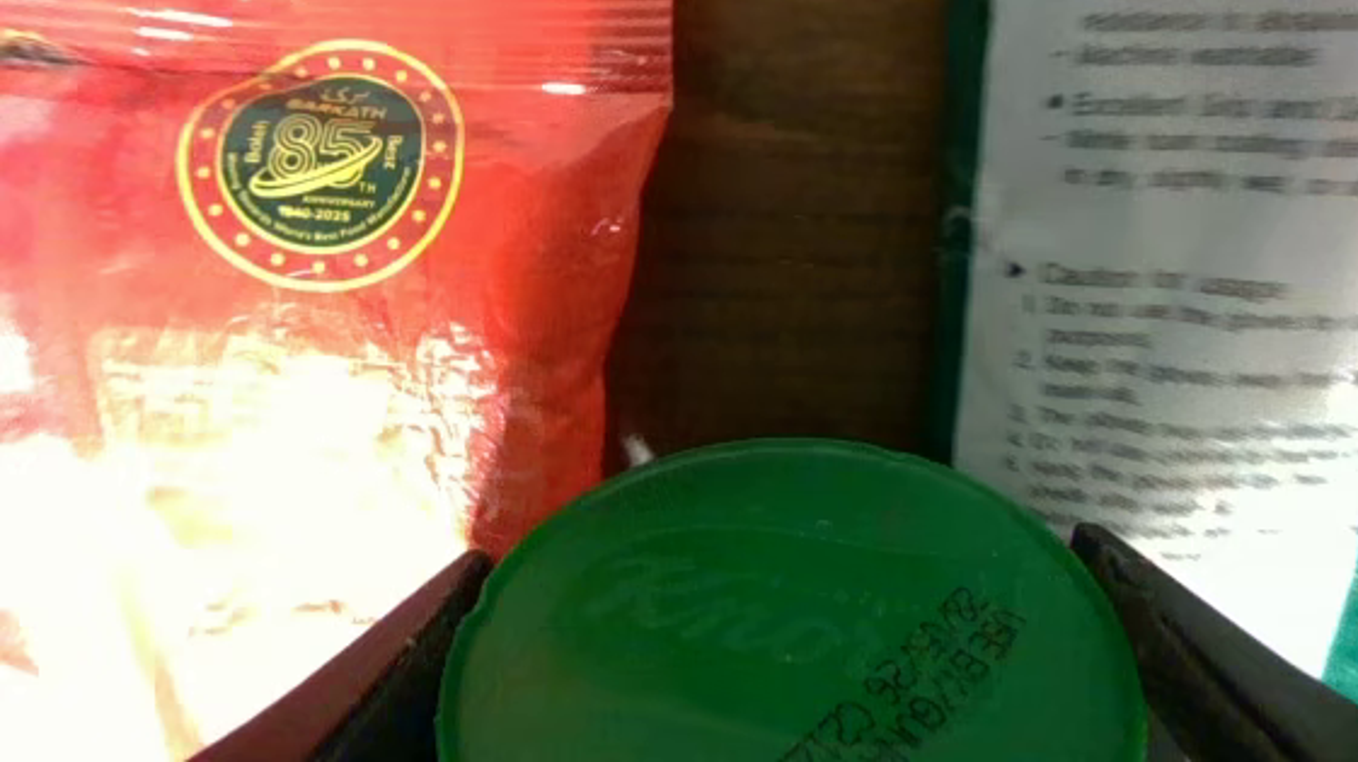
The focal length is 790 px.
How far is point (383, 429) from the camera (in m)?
0.087
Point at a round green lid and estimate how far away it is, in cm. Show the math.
Location: (792, 603)
Endpoints: (482, 601), (1105, 601)
Apparent size = 1105 - 482 = 623 px
Actual size ~ 5.8 cm
Distance from the camera = focal length * actual size / apparent size = 790 * 5.8 / 623 = 7.4 cm
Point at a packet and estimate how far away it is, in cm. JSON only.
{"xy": [335, 81], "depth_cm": 8.3}
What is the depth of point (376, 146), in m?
0.082
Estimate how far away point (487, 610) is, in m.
0.072
